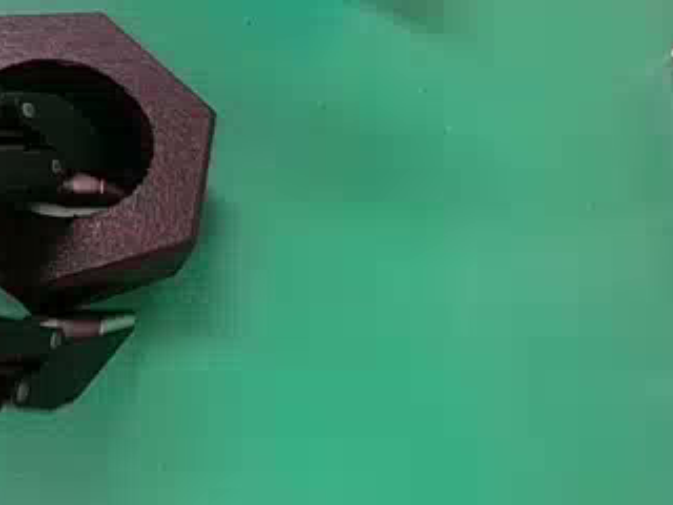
The distance between the lens and pixel (186, 457) is 17.2 centimeters.
Seen from the camera, pixel (299, 285) lies at a depth of 21.2 centimeters.
From the viewpoint of this photo, pixel (306, 356) is 20.5 centimeters away.
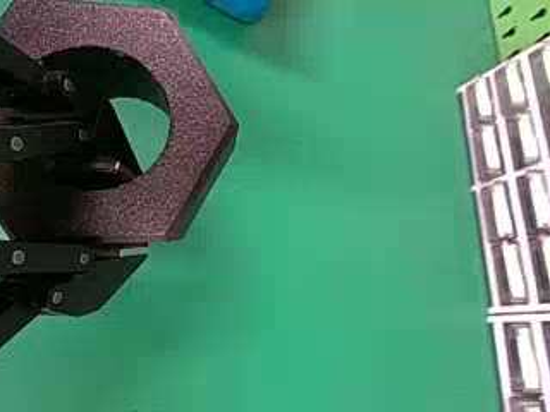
The distance between the lens and pixel (265, 308) is 28.2 centimeters.
Seen from the camera, pixel (488, 315) lies at a depth of 42.6 centimeters.
From the viewpoint of this photo, pixel (207, 48) is 31.8 centimeters away.
